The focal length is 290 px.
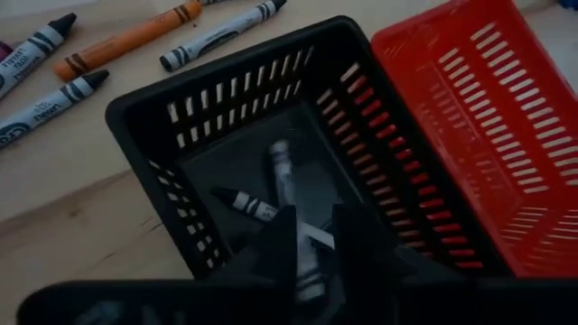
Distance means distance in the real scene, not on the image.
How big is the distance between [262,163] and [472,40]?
163 millimetres

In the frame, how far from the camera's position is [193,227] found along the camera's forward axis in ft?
0.369

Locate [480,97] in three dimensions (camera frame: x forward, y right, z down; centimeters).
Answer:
(20.5, 13.4, -4.8)

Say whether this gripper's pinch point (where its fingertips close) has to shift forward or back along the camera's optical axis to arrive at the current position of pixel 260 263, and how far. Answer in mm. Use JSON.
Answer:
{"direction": "back", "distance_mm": 48}

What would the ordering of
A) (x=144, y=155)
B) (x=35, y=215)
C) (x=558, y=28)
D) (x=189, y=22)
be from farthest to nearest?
(x=558, y=28)
(x=189, y=22)
(x=35, y=215)
(x=144, y=155)

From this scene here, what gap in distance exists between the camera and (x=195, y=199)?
0.142 m

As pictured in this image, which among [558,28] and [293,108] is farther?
[558,28]

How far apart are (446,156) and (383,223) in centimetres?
5.7

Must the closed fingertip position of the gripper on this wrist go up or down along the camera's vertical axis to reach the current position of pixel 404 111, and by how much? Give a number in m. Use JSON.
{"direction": "up", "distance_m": 0.043}

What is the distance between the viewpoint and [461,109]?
215mm

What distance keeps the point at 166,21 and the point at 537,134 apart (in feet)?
0.784

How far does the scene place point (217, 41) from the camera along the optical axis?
0.550 ft

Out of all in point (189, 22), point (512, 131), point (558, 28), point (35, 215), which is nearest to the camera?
point (35, 215)

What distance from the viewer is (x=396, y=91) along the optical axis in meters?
0.132

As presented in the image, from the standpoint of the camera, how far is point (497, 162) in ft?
0.697

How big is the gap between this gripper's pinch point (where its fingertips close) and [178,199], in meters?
0.055

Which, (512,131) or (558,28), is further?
(558,28)

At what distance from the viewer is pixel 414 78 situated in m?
0.209

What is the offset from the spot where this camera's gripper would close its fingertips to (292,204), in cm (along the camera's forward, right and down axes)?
(4.5, -1.0, 0.2)

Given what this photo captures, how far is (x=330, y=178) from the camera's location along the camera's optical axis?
0.563ft

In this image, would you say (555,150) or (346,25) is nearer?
(346,25)

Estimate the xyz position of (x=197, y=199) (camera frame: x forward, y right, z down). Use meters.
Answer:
(0.144, -0.046, 0.017)

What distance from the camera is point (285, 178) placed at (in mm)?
156

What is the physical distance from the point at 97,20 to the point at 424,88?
21.0 centimetres

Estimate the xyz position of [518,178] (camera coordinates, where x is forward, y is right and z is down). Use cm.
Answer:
(20.7, 16.3, 0.9)

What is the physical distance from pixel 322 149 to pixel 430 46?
104mm

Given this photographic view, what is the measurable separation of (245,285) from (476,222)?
131mm
